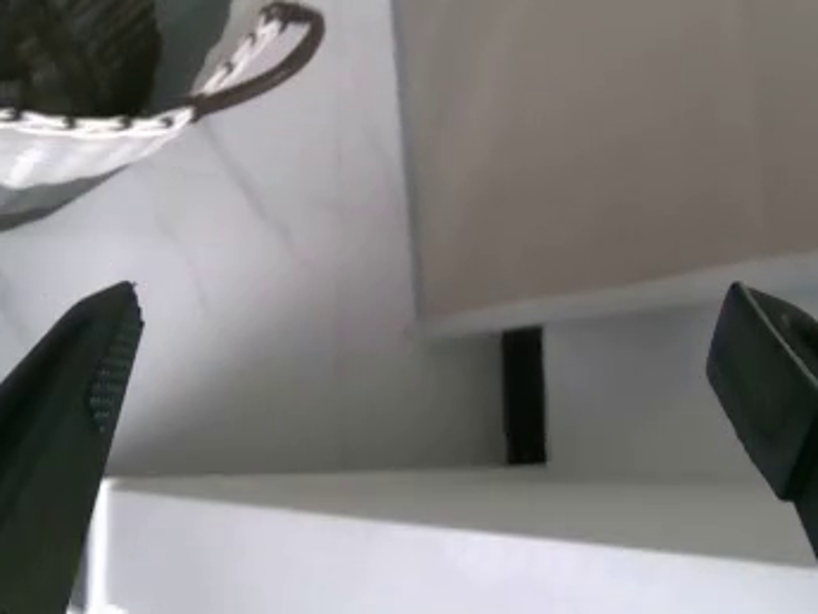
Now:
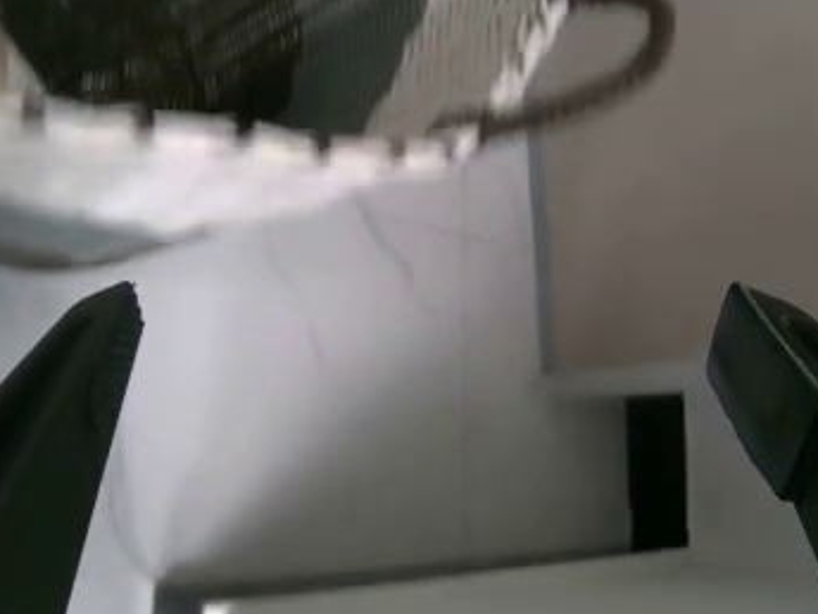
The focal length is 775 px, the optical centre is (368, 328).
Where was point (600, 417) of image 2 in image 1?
[475, 352]
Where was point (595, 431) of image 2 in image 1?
[471, 366]
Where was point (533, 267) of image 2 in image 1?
[406, 231]
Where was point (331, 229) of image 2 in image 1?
[215, 199]
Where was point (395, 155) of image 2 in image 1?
[128, 125]
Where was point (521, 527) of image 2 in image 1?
[398, 447]
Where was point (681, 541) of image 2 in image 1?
[542, 456]
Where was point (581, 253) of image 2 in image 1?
[443, 217]
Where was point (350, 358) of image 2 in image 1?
[234, 302]
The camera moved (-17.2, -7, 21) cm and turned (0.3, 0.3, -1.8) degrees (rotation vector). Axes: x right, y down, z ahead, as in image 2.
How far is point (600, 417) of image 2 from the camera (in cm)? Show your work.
Match in image 1: (475, 352)
Lens distortion: small
Without the rotation = (475, 352) rotated by (-0.3, -0.3, 1.8) degrees = (470, 359)
Parallax in x = 470 - 600 = -130 px
Pixels from centre = 470 - 368 = 102 px
Depth = (focal length * move right - pixels from centre * move ahead) / parallax = (775 * (-17.2) - 102 * 21) / (-130) = (-13330 - 2142) / (-130) = -15472 / (-130) = 119.0 cm
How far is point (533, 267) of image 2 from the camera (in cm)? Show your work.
Match in image 1: (406, 231)
Lens distortion: small
Without the rotation = (406, 231) rotated by (-0.3, -0.3, 1.8) degrees = (405, 236)
Parallax in x = 405 - 533 = -128 px
Pixels from centre = 405 - 368 = 37 px
Depth = (focal length * move right - pixels from centre * move ahead) / parallax = (775 * (-17.2) - 37 * 21) / (-128) = (-13330 - 777) / (-128) = -14107 / (-128) = 110.2 cm
